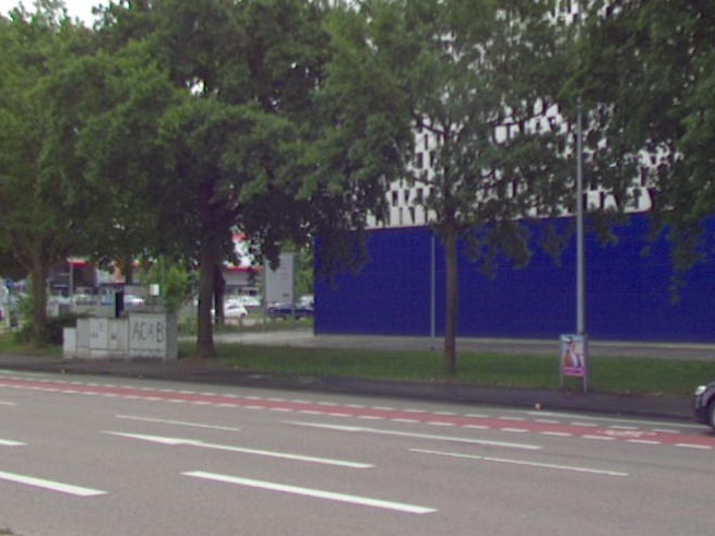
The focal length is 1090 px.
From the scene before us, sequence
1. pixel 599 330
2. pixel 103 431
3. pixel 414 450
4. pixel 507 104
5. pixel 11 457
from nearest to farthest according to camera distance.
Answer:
pixel 11 457
pixel 414 450
pixel 103 431
pixel 507 104
pixel 599 330

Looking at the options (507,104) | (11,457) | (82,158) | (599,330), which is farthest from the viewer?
(599,330)

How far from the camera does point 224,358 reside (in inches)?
1465

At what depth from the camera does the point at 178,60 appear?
110 feet

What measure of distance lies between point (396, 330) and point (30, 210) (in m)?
16.6

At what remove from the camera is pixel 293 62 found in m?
35.7

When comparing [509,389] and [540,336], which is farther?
[540,336]

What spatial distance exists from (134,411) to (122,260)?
38106mm

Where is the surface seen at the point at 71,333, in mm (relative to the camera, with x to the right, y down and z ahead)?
(-10268, 2293, 39028)

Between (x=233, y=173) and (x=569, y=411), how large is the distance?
1203 centimetres

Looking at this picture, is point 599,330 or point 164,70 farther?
point 599,330

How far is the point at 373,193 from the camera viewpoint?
3248 centimetres

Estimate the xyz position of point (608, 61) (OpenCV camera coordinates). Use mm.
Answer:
(4920, -3929, 21340)

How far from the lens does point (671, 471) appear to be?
38.9ft

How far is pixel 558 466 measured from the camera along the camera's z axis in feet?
39.0

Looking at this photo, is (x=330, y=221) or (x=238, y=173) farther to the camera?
(x=330, y=221)

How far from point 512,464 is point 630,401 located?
11507 millimetres

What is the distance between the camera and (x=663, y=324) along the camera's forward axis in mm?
39364

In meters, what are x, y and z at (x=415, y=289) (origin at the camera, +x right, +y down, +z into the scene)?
(2.50, 0.94, 47.29)

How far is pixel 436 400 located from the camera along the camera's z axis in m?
23.7

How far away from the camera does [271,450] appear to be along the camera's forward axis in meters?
13.1

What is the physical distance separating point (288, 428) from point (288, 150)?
42.8 feet

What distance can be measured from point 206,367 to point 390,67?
39.4ft
